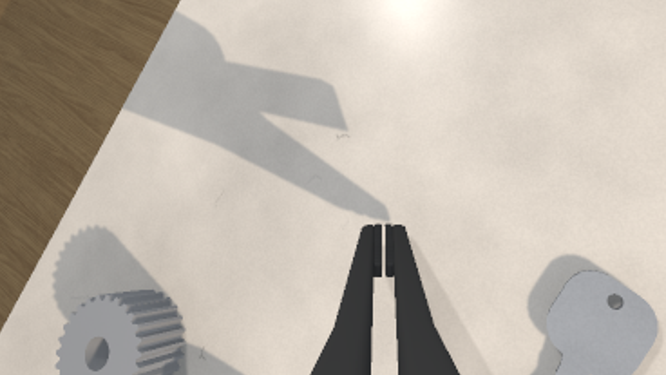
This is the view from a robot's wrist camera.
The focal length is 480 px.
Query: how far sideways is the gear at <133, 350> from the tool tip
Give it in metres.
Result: 0.081 metres left
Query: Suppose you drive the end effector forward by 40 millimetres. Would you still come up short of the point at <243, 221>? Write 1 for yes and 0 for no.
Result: 0
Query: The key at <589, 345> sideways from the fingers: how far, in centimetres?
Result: 5.5 centimetres right
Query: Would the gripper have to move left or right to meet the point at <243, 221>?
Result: Left
